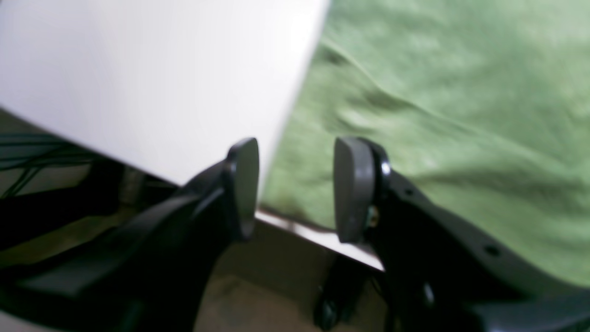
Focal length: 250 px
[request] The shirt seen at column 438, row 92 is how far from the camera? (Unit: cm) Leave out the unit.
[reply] 16.6
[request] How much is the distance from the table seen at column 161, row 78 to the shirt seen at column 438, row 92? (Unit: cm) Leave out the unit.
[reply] 18.8
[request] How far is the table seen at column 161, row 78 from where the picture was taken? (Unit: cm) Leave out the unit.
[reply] 17.2
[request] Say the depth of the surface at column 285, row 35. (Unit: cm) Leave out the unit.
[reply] 16.7
